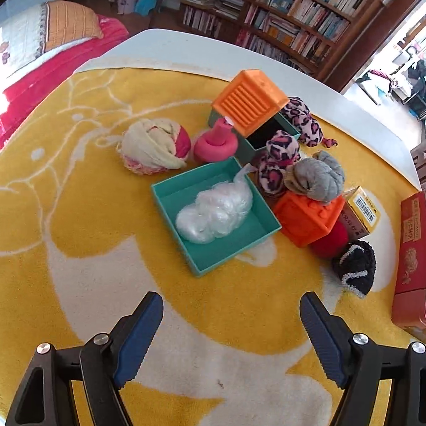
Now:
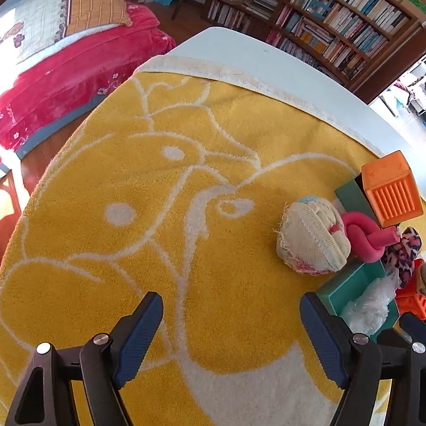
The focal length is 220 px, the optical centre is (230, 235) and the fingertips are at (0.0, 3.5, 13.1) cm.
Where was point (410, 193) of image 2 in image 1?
[257, 94]
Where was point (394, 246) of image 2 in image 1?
[264, 154]
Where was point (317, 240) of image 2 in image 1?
[136, 139]
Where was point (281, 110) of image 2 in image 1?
[173, 77]
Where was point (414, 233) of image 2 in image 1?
[283, 134]
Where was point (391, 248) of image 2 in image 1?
[262, 157]
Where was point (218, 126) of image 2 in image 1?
[112, 96]
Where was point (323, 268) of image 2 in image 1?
[147, 162]
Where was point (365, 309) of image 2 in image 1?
[199, 199]
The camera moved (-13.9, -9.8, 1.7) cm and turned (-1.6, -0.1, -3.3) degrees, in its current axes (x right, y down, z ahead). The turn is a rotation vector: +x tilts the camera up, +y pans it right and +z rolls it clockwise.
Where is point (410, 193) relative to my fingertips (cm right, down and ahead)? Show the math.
In image 1: (257, 94)
Lens distortion: too large to triangulate
Estimated depth: about 15.3 cm
Right of the camera: about 17.0 cm
Down from the camera: about -4.0 cm
From the fingertips = (right, down, depth) - fingertips = (17.0, -4.0, 15.3) - (0.0, 3.5, 13.1) = (17.0, -7.5, 2.2) cm
If I closed now, would that point be between the fingertips? no
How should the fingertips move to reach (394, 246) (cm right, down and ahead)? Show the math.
In image 1: (264, 154)
Lens distortion: too large to triangulate
Estimated depth: about 19.3 cm
Right of the camera: about 18.0 cm
Down from the camera: about 1.2 cm
From the fingertips = (right, down, depth) - fingertips = (18.0, 1.2, 19.3) - (0.0, 3.5, 13.1) = (18.0, -2.3, 6.2) cm
If I closed now, would that point be between the fingertips? no
